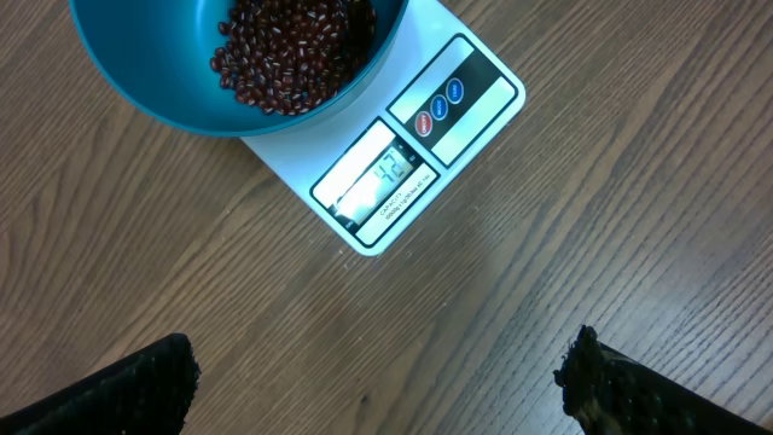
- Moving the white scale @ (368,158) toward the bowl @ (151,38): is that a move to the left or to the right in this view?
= left
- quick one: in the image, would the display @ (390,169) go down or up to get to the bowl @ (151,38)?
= up
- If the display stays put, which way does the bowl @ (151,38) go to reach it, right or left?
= right
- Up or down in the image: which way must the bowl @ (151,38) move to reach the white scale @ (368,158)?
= down
